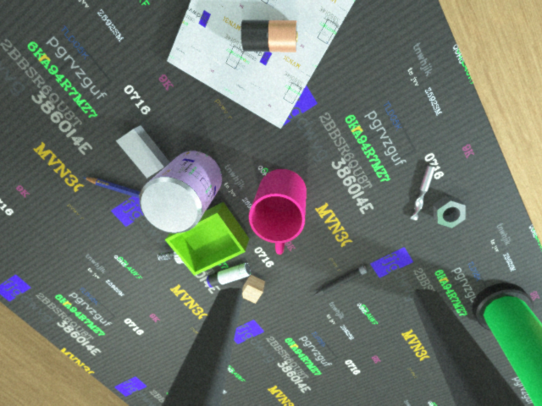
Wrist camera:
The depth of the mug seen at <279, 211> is 21 in.
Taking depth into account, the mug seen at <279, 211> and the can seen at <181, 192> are 6 in apart.
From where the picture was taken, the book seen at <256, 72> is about 17 in away.
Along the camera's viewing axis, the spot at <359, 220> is 21 in out.
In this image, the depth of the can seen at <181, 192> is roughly 16 in.
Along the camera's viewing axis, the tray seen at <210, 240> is 22 in out.
